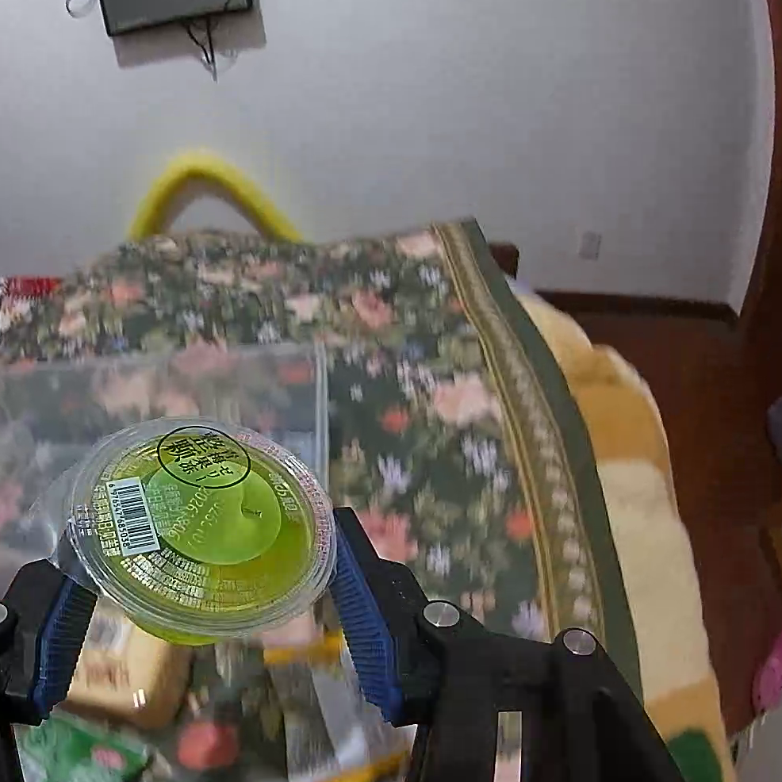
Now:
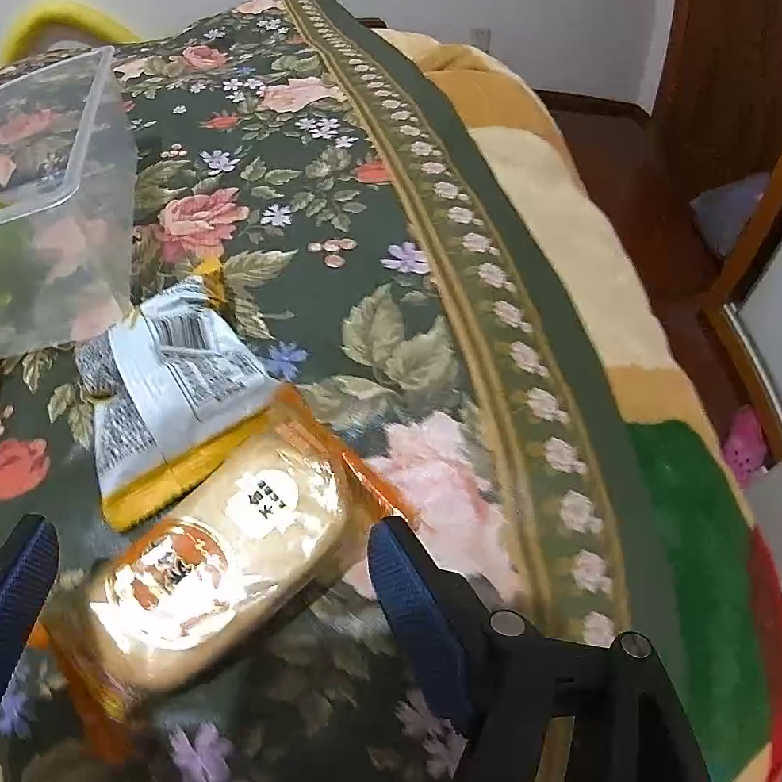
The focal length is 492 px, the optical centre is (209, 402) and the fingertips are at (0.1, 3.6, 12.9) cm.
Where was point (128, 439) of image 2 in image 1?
[314, 752]
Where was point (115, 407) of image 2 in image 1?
[305, 722]
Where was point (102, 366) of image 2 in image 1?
[303, 690]
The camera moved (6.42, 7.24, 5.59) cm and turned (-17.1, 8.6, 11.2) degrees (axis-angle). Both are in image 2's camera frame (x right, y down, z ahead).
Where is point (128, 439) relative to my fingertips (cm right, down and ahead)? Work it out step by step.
Match in image 1: (314, 752)
Lens distortion: too large to triangulate
Estimated depth ≈ 14.1 cm
Right of the camera = (x - centre x) × depth / focal length = (128 - 209) × 14.1 / 492 = -2.3 cm
Down from the camera = (y - centre y) × depth / focal length = (439 - 402) × 14.1 / 492 = 1.1 cm
Offset = (right, down, depth) - fingertips = (-2.3, 1.1, 14.1) - (0.1, 3.6, 12.9) = (-2.4, -2.5, 1.2) cm
Between the fingers? no
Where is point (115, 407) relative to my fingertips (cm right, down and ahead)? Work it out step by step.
Match in image 1: (305, 722)
Lens distortion: too large to triangulate
Estimated depth ≈ 15.3 cm
Right of the camera = (x - centre x) × depth / focal length = (115 - 209) × 15.3 / 492 = -2.9 cm
Down from the camera = (y - centre y) × depth / focal length = (407 - 402) × 15.3 / 492 = 0.2 cm
Offset = (right, down, depth) - fingertips = (-2.9, 0.2, 15.3) - (0.1, 3.6, 12.9) = (-3.0, -3.4, 2.4) cm
Between the fingers? no
